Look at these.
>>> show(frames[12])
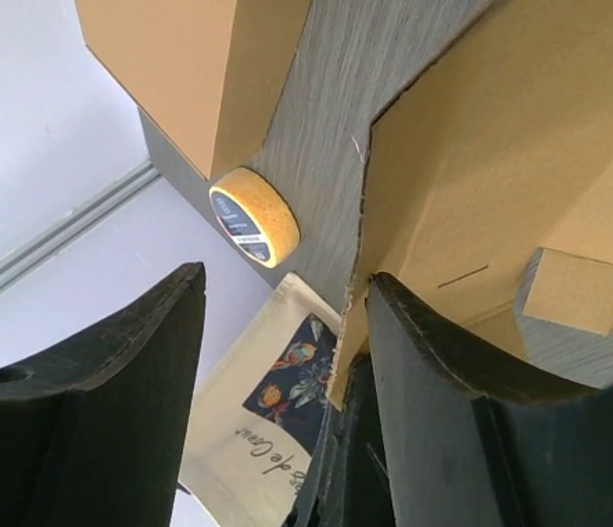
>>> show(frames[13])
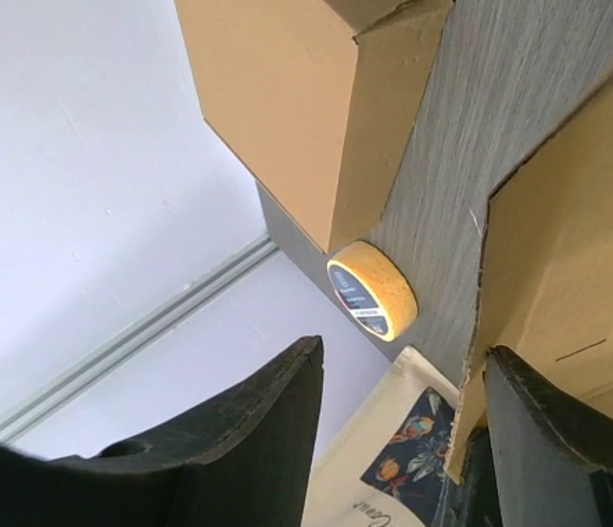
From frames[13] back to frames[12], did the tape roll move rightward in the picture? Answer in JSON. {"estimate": "no"}
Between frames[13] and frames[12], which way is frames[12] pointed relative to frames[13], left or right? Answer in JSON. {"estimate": "right"}
